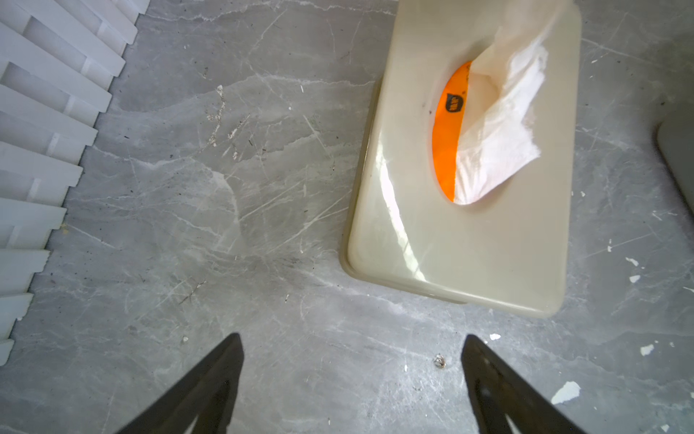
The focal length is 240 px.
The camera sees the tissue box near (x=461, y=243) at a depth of 13cm.
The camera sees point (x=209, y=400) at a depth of 8cm.
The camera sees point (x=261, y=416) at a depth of 20cm.
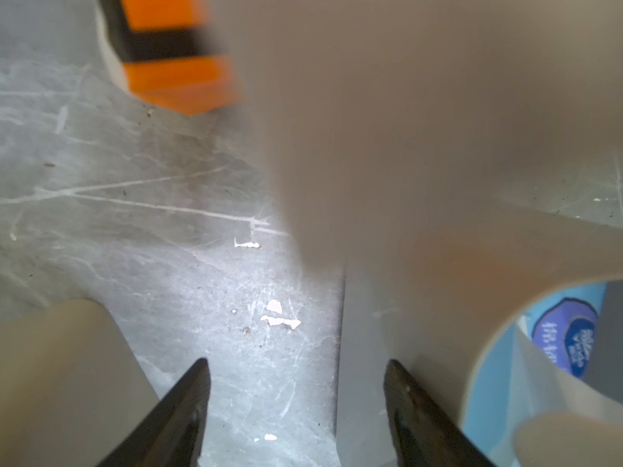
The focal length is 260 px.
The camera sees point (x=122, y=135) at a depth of 10cm.
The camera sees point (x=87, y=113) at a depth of 10cm.
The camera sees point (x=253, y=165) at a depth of 12cm.
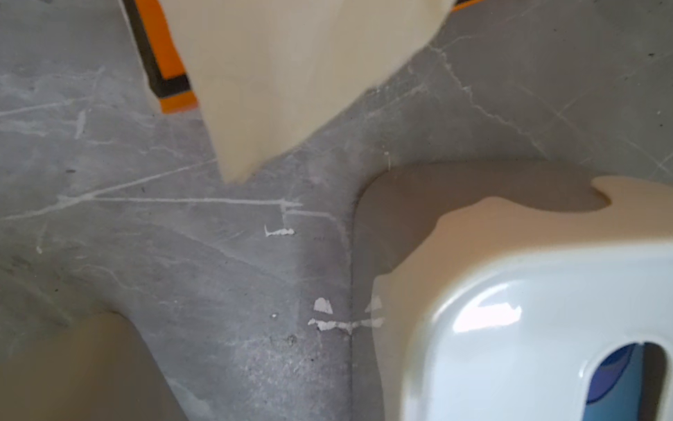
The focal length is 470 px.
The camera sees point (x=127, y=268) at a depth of 20cm.
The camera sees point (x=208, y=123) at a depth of 8cm.
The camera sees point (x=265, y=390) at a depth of 22cm.
